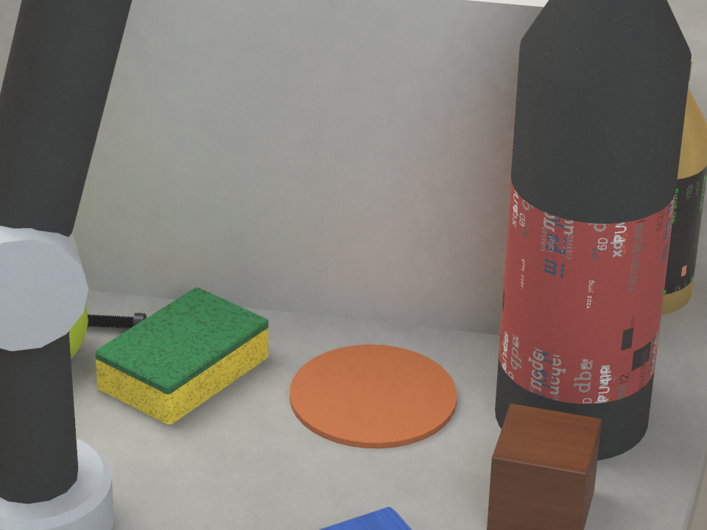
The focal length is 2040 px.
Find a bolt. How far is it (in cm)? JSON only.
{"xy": [115, 321], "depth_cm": 122.9}
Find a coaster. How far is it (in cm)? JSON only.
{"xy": [373, 396], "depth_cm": 117.6}
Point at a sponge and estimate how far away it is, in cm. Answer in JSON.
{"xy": [182, 355], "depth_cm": 116.5}
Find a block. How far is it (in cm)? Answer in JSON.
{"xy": [543, 470], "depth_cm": 105.1}
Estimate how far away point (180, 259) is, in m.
1.25
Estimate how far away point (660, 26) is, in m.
1.02
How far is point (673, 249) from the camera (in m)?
1.24
